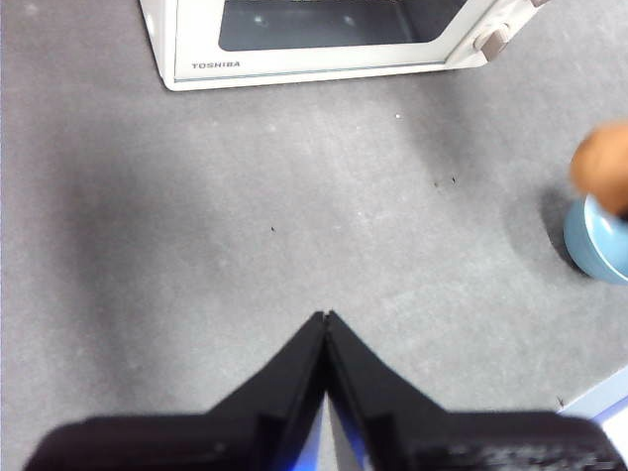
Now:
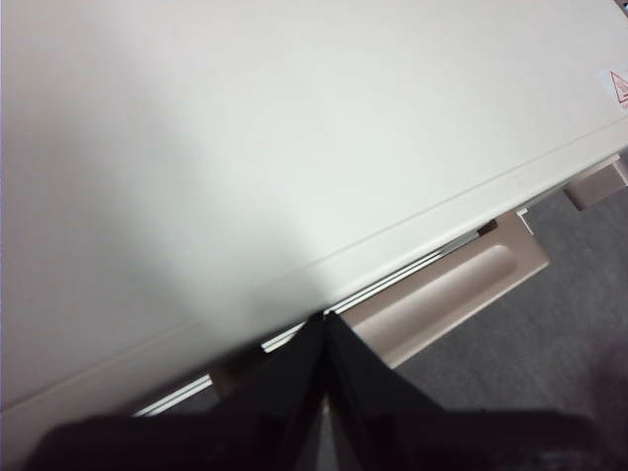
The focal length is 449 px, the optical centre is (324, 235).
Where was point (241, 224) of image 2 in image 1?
out of view
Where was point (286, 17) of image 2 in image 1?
out of view
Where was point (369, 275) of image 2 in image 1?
out of view
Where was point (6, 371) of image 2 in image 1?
out of view
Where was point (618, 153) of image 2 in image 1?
out of view
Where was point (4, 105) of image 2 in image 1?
out of view
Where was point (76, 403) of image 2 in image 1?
out of view
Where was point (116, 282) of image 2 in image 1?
out of view
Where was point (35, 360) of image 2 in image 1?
out of view
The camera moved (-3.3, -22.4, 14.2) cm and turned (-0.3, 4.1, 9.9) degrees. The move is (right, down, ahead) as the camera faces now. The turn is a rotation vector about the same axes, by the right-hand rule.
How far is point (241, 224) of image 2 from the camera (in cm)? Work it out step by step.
Match in image 1: out of view, so can't triangulate
Depth by eye ≈ 12.7 cm
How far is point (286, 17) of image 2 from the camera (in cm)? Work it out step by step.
Match in image 1: out of view, so can't triangulate
Depth by eye ≈ 15.2 cm
